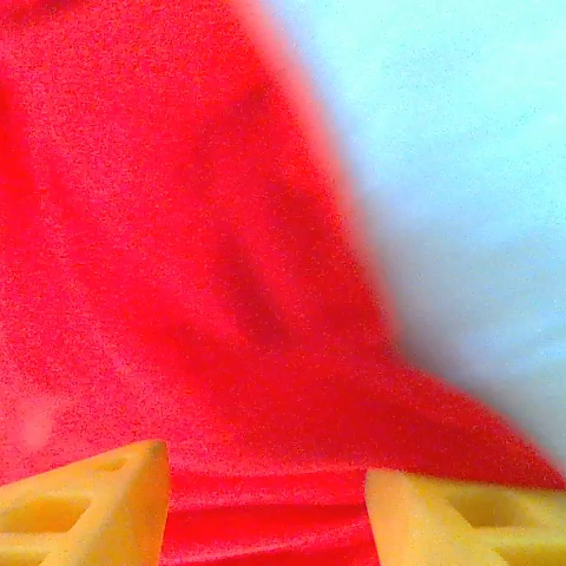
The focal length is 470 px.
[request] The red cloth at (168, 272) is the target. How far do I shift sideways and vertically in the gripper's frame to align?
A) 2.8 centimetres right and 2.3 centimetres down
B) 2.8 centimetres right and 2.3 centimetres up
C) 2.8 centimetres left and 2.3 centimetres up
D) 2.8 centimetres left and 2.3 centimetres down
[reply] C) 2.8 centimetres left and 2.3 centimetres up
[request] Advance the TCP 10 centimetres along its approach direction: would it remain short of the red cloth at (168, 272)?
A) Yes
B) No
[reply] B) No
